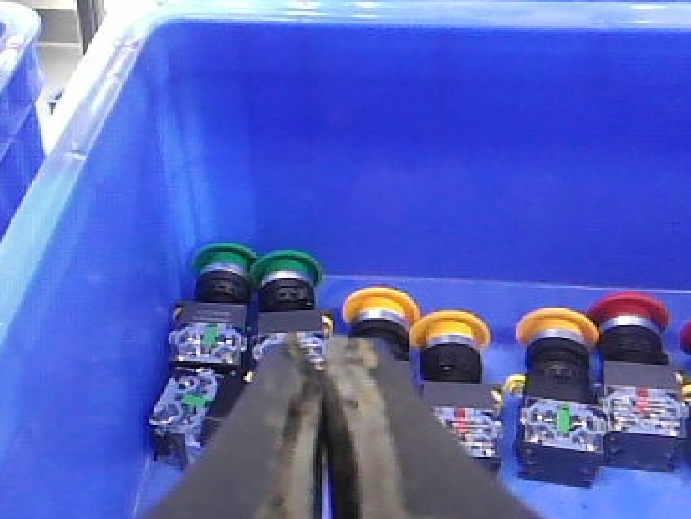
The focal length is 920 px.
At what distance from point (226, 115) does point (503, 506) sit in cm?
38.3

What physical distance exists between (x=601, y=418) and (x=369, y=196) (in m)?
0.153

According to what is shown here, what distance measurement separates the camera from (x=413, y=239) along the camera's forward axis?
1.608 feet

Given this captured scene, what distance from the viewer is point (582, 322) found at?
1.465 ft

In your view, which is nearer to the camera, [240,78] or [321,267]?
[240,78]

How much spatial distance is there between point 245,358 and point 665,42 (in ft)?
0.778

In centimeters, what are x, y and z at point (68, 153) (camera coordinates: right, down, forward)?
(-10.1, -3.9, 33.1)

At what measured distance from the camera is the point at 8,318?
271 millimetres

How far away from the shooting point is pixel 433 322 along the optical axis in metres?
0.448

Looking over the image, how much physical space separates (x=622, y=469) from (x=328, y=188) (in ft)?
0.624

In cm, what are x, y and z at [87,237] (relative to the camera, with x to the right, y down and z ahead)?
(-9.4, -0.8, 33.3)

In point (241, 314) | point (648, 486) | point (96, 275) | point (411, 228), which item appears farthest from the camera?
point (411, 228)

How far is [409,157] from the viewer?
0.454 m

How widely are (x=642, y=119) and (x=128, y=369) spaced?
259 mm

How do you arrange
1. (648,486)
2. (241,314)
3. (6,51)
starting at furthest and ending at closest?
(241,314) > (648,486) > (6,51)

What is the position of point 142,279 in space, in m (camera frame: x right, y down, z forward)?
(-0.089, 0.009, 0.402)

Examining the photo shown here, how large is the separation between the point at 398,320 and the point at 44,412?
0.196 meters

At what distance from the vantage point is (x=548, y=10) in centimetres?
41.5

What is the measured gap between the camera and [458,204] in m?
0.473

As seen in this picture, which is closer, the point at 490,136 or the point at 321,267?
the point at 490,136

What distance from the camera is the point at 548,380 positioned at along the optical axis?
426 mm

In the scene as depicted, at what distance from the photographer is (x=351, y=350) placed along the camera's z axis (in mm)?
115

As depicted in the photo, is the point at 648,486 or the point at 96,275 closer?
the point at 96,275
